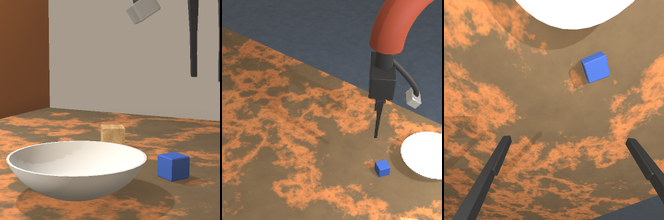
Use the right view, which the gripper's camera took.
**Question:** In the direction the gripper is pointing, how far off is the cube near (x=595, y=67)?
**Answer:** 11 centimeters

**Question:** Is the gripper currently to the right of the cube near (x=595, y=67), so that it must move left? Write 1 for yes and 0 for no.
**Answer:** 0

